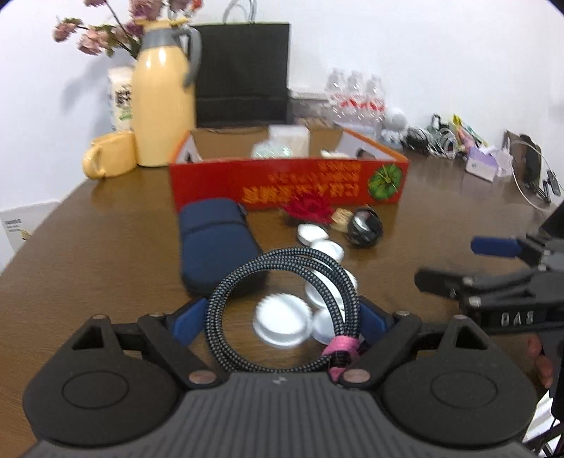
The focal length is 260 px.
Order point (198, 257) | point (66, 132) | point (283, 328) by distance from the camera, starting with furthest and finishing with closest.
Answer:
1. point (66, 132)
2. point (198, 257)
3. point (283, 328)

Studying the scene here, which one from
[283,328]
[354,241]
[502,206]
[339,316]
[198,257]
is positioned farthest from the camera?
[502,206]

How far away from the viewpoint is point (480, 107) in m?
0.752

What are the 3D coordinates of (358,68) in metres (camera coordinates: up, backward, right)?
(0.507, -0.660, 0.237)

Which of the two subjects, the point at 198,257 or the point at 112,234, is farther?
the point at 112,234

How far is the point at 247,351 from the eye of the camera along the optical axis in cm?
16.6

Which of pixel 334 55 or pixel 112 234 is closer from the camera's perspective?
pixel 112 234

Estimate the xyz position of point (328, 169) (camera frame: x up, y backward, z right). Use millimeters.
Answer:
(82, -316, 59)

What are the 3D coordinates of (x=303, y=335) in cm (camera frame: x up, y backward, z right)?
(-6.9, -17.2, 1.6)

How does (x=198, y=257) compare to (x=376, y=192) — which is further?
(x=376, y=192)

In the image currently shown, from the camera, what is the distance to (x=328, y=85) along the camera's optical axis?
67.7 centimetres

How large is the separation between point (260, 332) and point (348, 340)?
0.078m

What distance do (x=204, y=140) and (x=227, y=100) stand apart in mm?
176

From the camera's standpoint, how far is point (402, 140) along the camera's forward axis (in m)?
0.768

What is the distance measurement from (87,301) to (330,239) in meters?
0.254

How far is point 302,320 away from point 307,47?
0.742 m

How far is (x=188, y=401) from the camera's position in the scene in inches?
1.90

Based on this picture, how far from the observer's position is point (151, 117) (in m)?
0.429

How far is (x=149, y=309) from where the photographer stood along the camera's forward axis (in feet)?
0.619

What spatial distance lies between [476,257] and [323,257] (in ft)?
0.828

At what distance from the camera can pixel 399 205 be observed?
0.375 m

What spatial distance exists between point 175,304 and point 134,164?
1.363 feet

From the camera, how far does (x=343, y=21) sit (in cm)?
56.8
